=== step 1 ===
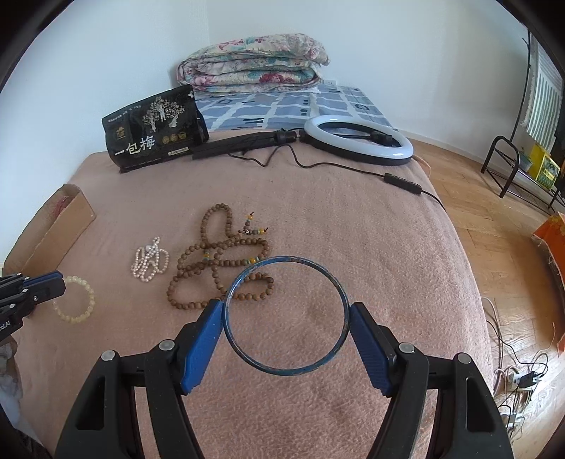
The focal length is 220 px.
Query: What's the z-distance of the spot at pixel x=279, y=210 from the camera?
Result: 11.0 in.
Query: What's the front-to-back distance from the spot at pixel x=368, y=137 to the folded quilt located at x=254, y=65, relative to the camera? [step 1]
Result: 12.3 in.
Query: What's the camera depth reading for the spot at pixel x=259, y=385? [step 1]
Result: 5.8 in.
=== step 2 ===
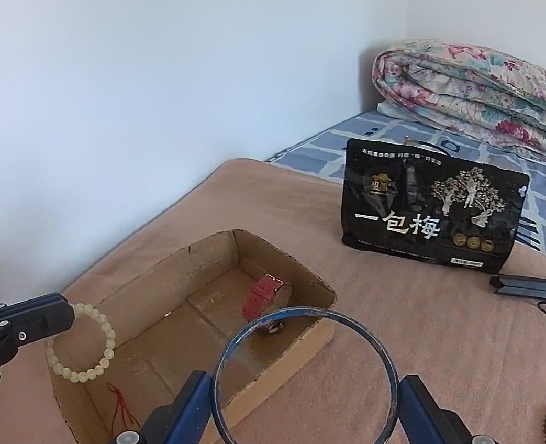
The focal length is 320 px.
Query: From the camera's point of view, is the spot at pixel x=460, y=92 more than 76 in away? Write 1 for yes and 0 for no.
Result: 0
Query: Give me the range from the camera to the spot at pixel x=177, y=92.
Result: 20.0 in.
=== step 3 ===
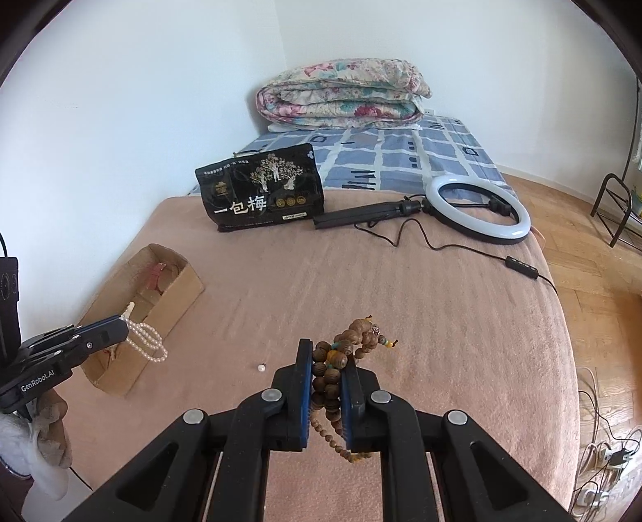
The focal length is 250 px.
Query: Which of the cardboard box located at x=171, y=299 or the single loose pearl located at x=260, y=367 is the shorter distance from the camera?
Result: The single loose pearl.
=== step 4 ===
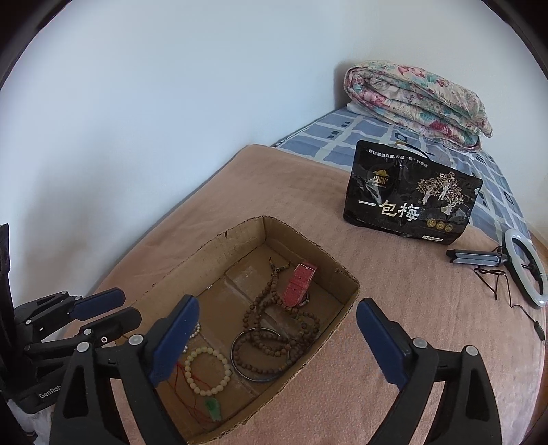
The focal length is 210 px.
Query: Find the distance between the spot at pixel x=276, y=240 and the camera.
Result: 12.0 in.
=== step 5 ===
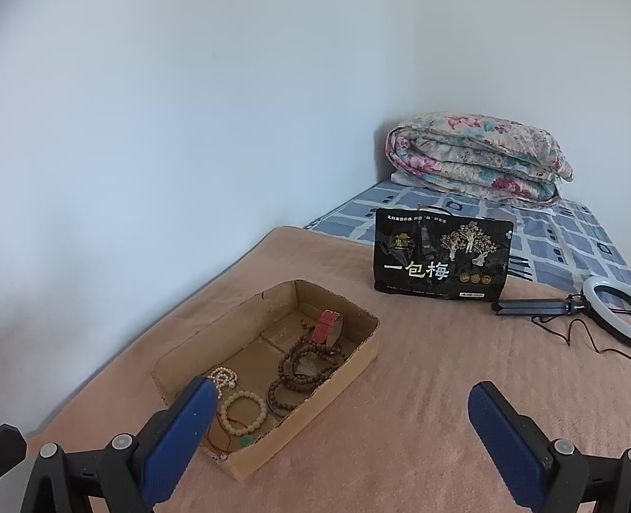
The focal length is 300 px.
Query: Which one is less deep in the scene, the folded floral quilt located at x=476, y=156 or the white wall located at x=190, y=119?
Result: The white wall.
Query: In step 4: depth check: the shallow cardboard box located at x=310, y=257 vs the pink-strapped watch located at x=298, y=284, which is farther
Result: The shallow cardboard box.
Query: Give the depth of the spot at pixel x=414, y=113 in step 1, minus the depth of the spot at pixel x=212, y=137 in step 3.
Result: 12.8 in.
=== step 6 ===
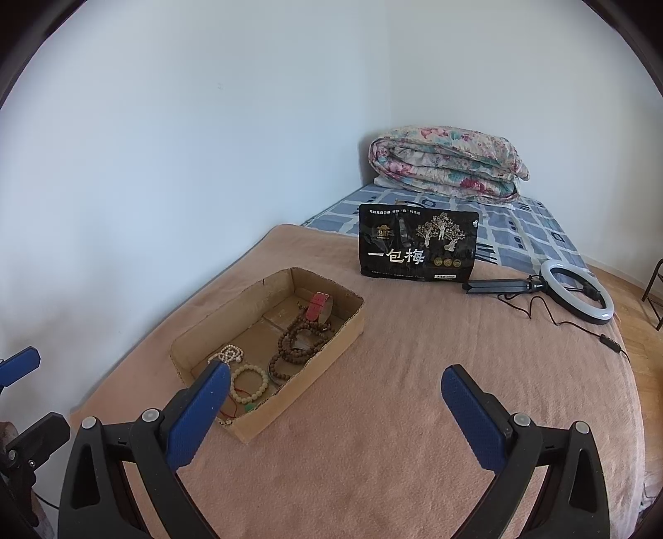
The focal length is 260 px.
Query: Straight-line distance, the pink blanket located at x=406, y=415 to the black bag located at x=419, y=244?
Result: 12.6 in.
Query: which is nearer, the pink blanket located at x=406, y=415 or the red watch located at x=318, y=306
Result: The pink blanket.
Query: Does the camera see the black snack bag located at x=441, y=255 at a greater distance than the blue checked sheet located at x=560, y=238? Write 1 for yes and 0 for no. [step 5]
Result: 0
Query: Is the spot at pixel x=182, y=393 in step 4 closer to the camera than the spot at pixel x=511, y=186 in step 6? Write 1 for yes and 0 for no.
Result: 1
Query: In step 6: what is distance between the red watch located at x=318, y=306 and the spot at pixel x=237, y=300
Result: 5.4 in.
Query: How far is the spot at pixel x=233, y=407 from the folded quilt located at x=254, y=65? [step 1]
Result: 45.9 in.
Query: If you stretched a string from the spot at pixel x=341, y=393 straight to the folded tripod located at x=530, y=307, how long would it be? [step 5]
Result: 14.1 in.
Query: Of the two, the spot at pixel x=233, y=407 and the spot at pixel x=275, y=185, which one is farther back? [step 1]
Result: The spot at pixel x=275, y=185.
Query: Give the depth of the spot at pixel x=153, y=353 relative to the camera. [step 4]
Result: 2.4 in.
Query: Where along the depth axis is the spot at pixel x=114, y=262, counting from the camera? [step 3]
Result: 20.4 in.
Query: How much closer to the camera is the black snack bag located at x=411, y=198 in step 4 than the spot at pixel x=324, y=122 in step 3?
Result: 28.3 in.
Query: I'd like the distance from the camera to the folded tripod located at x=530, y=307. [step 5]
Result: 16.7 in.
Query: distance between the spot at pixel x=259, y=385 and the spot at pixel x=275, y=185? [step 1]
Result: 10.3 in.
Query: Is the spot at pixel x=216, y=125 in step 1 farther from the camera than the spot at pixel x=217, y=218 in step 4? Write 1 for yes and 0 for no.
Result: 1
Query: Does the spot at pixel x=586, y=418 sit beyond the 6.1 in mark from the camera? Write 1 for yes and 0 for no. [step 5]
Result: 1
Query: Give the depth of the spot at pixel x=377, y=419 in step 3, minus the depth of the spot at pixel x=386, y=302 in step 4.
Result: -7.5 in.
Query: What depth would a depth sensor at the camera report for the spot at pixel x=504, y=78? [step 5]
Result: 44.0 in.
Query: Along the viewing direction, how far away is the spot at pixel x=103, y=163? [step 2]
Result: 17.3 in.
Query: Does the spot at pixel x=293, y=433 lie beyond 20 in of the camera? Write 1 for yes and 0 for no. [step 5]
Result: 0
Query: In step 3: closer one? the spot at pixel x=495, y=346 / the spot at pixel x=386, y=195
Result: The spot at pixel x=495, y=346.
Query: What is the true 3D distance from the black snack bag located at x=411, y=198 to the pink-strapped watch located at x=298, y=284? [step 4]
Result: 9.3 in.
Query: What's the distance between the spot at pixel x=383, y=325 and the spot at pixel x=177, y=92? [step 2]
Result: 18.9 in.
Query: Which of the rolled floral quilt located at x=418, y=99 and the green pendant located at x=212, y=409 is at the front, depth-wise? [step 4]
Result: The green pendant.
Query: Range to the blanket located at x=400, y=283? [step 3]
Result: 14.1 in.
